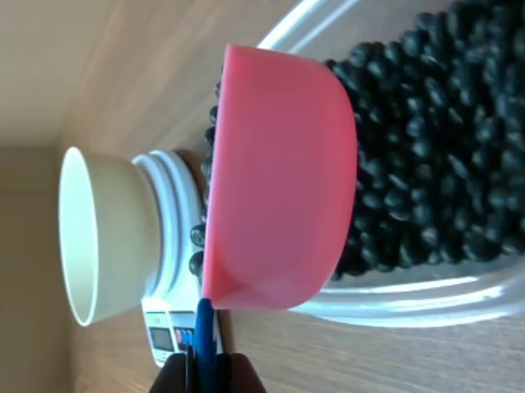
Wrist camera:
Judged by distance to the camera, the scale at x=174, y=289 versus the pink scoop at x=282, y=189 is farther.
The scale at x=174, y=289 is the target; the vertical direction the pink scoop at x=282, y=189 needs to travel in the image is down.
Since the pink scoop at x=282, y=189 won't move, the scale at x=174, y=289 must go to the right in the image to meet it.
